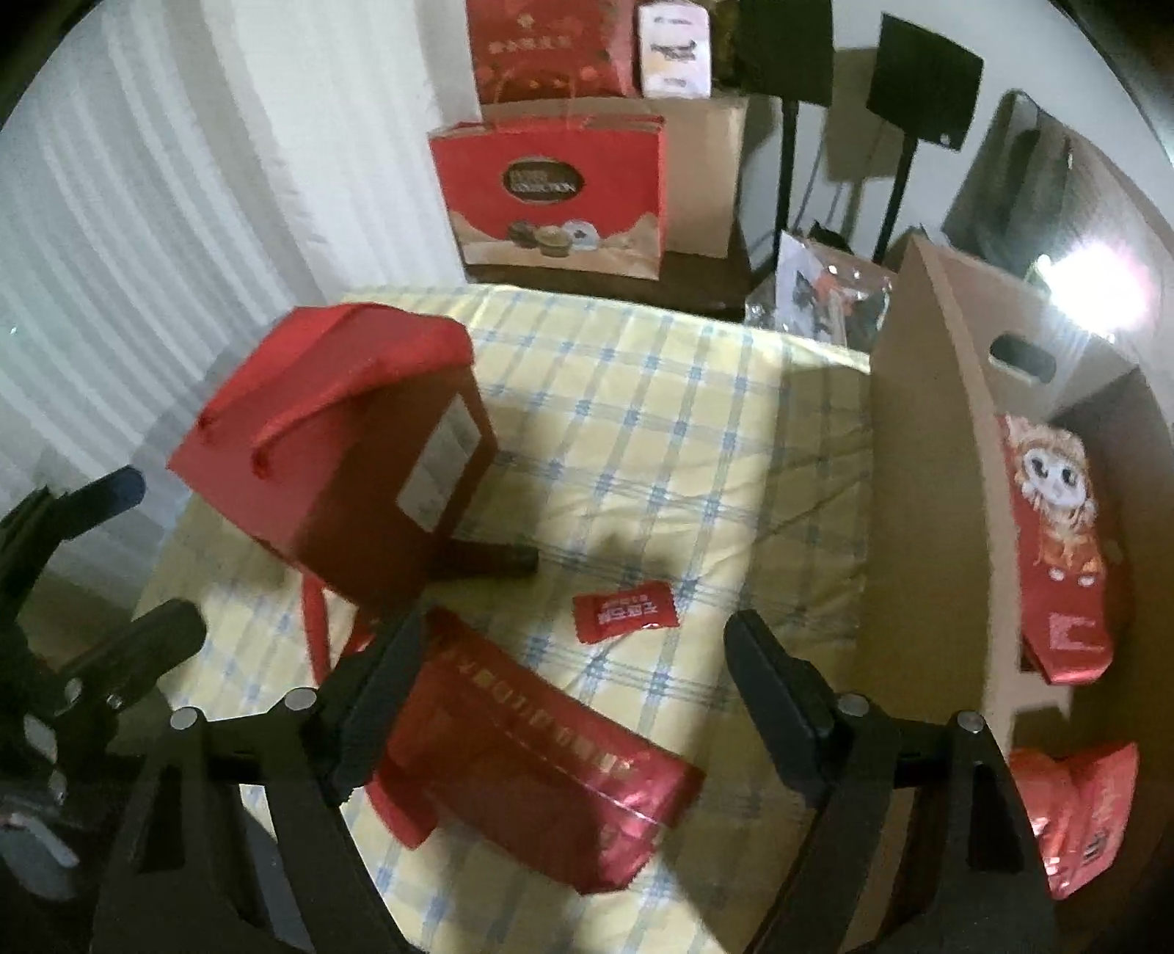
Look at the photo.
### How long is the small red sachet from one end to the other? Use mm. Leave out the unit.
48

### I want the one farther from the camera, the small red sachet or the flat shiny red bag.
small red sachet

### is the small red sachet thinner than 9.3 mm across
No

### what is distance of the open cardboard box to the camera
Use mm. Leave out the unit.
144

